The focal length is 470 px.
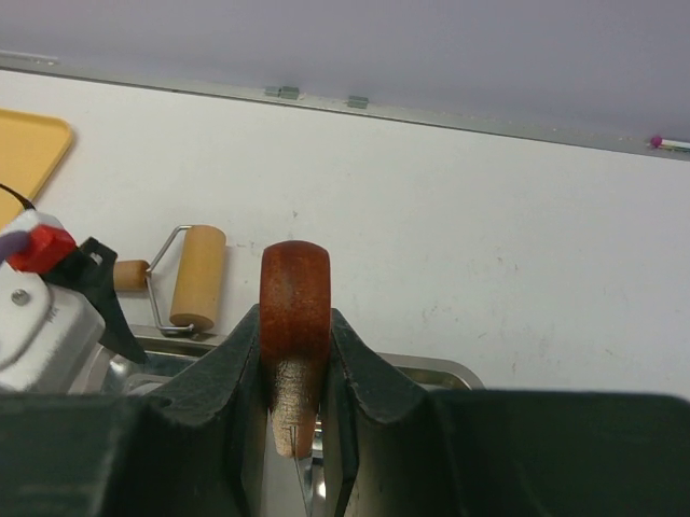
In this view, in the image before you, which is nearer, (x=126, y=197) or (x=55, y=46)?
(x=126, y=197)

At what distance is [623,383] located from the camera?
16.11 inches

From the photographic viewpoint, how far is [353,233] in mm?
482

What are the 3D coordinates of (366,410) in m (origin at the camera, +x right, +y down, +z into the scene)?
(0.003, 0.022, 0.067)

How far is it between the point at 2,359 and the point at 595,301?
456 millimetres

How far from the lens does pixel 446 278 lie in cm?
45.7

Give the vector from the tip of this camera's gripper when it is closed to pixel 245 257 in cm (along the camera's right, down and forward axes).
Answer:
(-8.5, -1.8, 31.6)

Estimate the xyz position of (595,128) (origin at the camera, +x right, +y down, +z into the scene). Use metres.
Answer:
(0.293, -0.153, 0.573)

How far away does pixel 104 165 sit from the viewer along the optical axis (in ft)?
1.723

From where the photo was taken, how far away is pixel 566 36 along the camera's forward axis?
1.588 feet

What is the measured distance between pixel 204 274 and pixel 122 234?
0.431 ft

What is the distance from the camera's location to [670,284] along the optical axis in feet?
1.503

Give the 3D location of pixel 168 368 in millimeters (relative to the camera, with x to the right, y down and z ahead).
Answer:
(-158, 99, 405)

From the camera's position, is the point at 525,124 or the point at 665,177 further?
the point at 525,124

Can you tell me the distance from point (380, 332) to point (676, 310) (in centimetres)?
26.8

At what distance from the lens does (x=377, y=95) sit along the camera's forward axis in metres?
0.595

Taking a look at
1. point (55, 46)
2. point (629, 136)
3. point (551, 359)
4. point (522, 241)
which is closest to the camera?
point (551, 359)

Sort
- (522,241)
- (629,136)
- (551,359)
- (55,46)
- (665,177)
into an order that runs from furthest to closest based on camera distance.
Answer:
(55,46), (629,136), (665,177), (522,241), (551,359)

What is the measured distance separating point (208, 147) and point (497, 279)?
35.1cm

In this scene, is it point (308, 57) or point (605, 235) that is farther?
point (308, 57)

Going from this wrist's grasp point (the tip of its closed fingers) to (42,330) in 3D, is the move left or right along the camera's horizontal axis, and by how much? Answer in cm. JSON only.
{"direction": "left", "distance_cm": 10.1}

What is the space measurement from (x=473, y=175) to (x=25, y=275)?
44.8 cm

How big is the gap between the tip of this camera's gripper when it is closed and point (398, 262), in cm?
32.4

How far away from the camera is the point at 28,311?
0.171 meters

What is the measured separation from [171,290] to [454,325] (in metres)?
0.269

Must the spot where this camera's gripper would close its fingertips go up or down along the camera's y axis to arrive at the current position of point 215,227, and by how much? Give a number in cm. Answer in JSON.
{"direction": "up", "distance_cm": 4.8}

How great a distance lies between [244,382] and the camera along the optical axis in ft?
0.276
